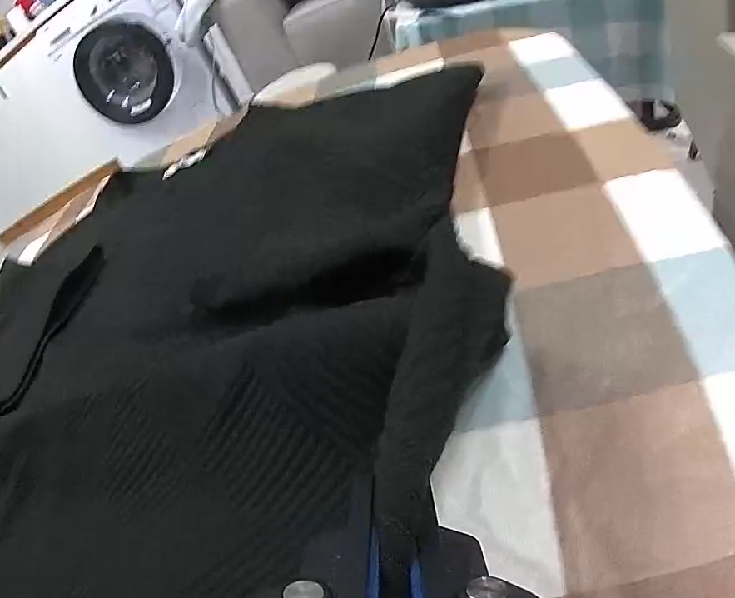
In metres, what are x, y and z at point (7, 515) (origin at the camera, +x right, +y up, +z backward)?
(-0.237, -0.131, -0.248)

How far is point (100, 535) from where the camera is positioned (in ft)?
0.700

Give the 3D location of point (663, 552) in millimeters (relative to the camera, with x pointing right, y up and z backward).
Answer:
(100, -82, -135)

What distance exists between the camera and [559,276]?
0.774 ft

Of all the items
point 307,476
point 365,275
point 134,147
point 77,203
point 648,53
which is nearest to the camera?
point 307,476

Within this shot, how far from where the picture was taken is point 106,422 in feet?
0.840

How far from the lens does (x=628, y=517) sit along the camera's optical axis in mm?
149

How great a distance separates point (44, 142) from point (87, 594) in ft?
9.534

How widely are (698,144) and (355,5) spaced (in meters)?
1.315

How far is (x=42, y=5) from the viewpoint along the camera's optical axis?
1.851 metres

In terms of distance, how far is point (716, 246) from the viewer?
0.211m

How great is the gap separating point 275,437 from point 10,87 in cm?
293.1

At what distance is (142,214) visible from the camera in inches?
18.44

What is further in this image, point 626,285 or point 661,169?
point 661,169

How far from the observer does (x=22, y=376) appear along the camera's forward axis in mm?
363

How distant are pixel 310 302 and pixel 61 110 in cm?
268.8

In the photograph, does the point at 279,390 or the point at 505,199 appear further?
the point at 505,199

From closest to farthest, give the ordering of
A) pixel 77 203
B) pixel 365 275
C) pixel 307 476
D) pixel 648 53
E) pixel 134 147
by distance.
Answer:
pixel 307 476, pixel 365 275, pixel 77 203, pixel 648 53, pixel 134 147

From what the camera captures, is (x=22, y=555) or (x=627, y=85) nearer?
(x=22, y=555)

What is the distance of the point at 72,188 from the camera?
257.1 centimetres

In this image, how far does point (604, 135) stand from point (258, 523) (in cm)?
30.8

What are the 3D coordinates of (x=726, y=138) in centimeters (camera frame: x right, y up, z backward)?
(25.4, 12.5, -28.9)

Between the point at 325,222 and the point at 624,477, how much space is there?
0.727ft
